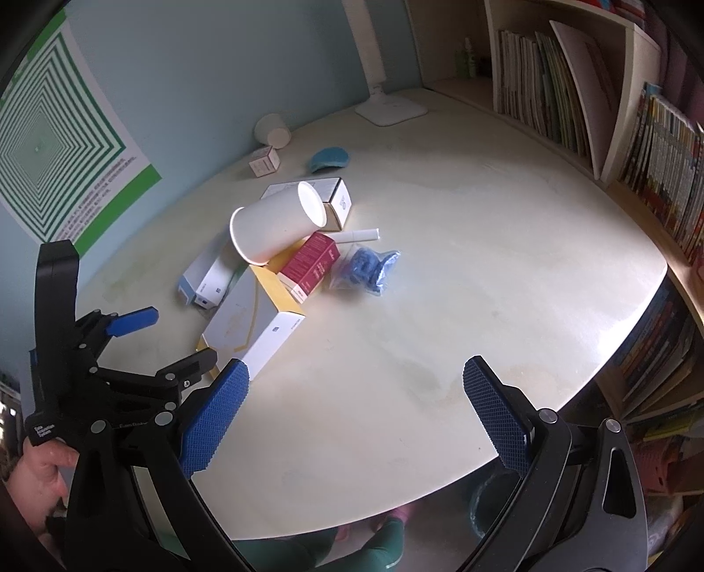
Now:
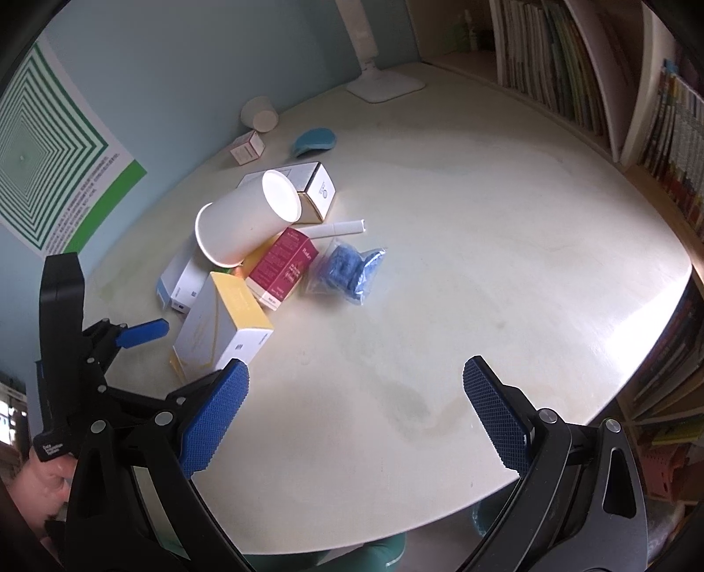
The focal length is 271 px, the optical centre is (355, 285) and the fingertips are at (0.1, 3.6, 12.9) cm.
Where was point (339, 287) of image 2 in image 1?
[361, 282]
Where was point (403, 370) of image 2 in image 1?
[416, 352]
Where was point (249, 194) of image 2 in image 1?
[282, 201]
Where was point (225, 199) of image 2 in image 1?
[258, 204]
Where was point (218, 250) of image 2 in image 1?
[250, 248]
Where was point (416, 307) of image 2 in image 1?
[427, 301]
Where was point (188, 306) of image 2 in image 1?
[212, 301]
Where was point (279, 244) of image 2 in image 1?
[308, 246]
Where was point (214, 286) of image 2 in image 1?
[255, 277]
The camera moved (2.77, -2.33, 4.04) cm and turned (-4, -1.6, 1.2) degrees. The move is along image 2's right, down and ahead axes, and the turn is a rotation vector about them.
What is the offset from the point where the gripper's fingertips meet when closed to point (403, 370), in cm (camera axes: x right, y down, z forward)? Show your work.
In image 1: (416, 352)
Lens distortion: small
Corrected for the turn = (416, 352) rotated by (4, 1.6, -1.2) degrees = (424, 331)
Disparity in y = 331 − 370 = -39 px
Pixels from centre = 331 − 285 = 46 px
Depth = (focal length × move down − pixels from centre × move ahead) ÷ disparity = (271 × (-2.33) − 46 × 4.04) ÷ (-39) = (-631.43 − 185.84) ÷ (-39) = -817.27 ÷ (-39) = 21.0 cm
Right of the camera ≈ 3.9 cm
Down from the camera ≈ 6.8 cm
Offset = (right, down, depth) − fingertips = (3.9, 6.8, 21.0) − (0.1, 3.6, 12.9) = (3.8, 3.2, 8.1) cm
Between the fingers? no
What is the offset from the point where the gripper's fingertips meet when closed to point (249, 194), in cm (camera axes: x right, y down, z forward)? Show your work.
In image 1: (282, 201)
Lens distortion: too large to triangulate
Depth by eye ≈ 22.0 cm
Right of the camera ≈ -9.5 cm
Down from the camera ≈ -8.2 cm
Offset = (right, down, depth) − fingertips = (-9.5, -8.2, 22.0) − (0.1, 3.6, 12.9) = (-9.6, -11.8, 9.1) cm
Between the fingers? no
